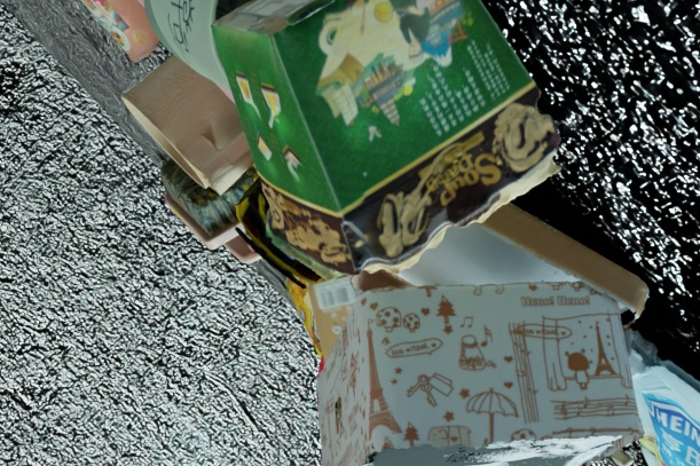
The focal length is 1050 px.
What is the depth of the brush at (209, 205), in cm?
85.3
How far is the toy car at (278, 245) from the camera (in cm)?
63.2
